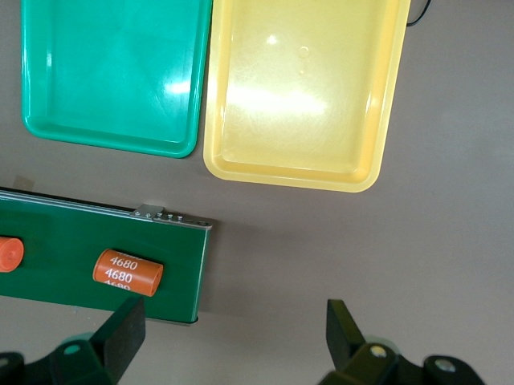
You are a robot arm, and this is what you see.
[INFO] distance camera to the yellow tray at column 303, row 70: 459 mm
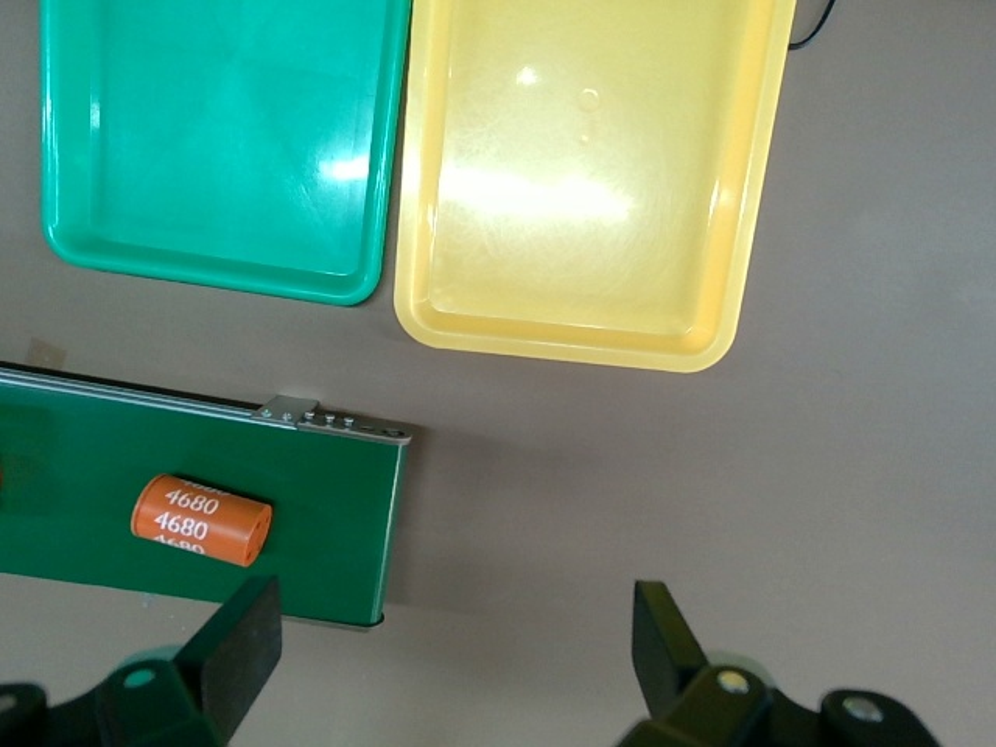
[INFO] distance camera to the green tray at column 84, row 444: 432 mm
